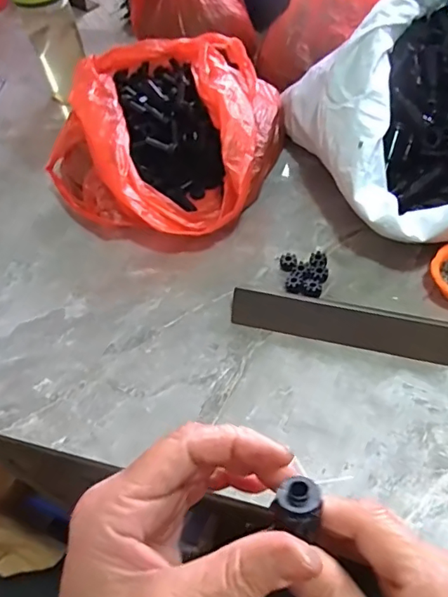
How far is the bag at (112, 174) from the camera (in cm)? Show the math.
Edge pixels: (53, 146), (281, 146)
Physical size ≈ 28.8 cm
Apparent size = 281 - 53 = 228 px
Focal length ≈ 510 px
Depth = focal length · physical size / apparent size = 510 · 28.8 / 228 = 64.4 cm
